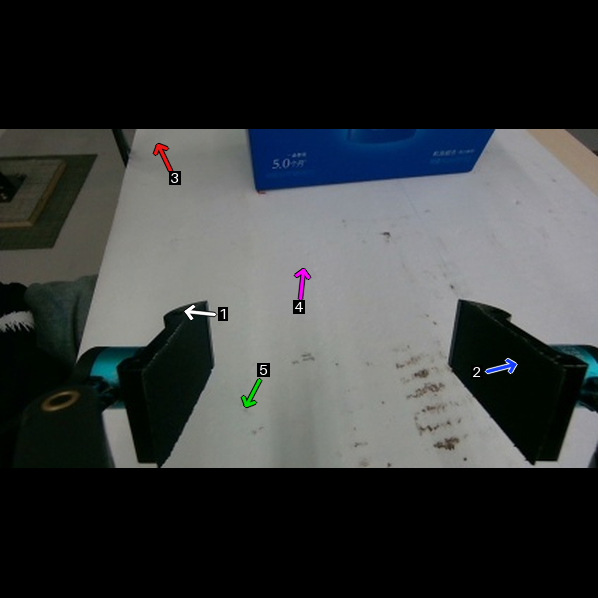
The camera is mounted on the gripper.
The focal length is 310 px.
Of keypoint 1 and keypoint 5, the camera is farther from keypoint 5.
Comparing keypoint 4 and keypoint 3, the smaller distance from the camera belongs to keypoint 4.
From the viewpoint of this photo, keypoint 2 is 7 cm away.
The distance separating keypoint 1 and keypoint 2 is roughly 9 cm.
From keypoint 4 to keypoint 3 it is 26 cm.
